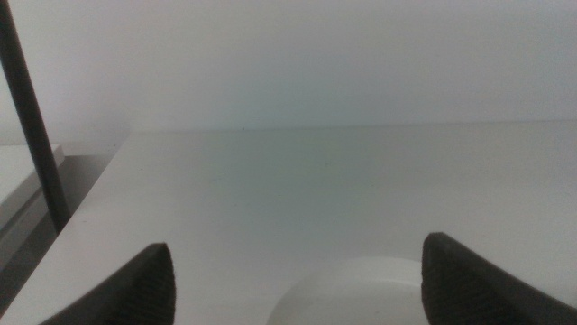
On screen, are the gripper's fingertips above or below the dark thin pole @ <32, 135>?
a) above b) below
b)
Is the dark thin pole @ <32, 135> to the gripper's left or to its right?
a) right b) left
b)
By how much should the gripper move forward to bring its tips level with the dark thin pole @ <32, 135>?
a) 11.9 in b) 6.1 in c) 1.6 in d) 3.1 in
a)
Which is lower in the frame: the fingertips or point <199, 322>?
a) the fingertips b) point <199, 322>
b)
